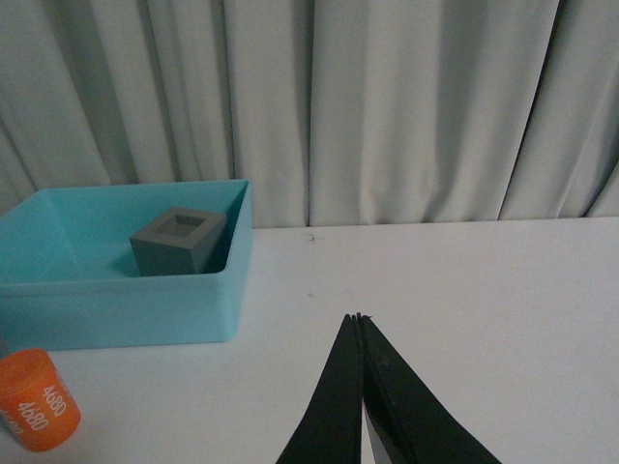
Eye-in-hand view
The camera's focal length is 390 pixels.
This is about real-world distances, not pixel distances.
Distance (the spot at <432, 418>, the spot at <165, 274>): 468 millimetres
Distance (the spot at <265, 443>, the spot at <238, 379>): 76 millimetres
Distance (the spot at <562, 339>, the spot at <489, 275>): 125 millimetres
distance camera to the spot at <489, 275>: 532 millimetres
